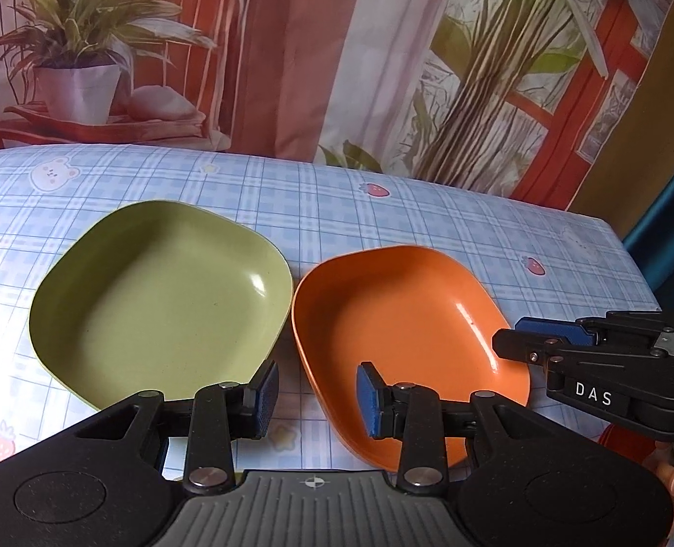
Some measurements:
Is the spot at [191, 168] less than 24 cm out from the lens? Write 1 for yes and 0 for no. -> 0
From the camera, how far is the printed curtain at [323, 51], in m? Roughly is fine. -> Approximately 0.35 m.
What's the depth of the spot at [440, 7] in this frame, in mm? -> Roughly 303 mm from the viewpoint.
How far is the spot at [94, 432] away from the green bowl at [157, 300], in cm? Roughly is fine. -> Roughly 16 cm.
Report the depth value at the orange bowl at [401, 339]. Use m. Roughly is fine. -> It's roughly 0.23 m from the lens.
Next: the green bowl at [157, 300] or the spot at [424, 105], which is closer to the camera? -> The green bowl at [157, 300] is closer to the camera.
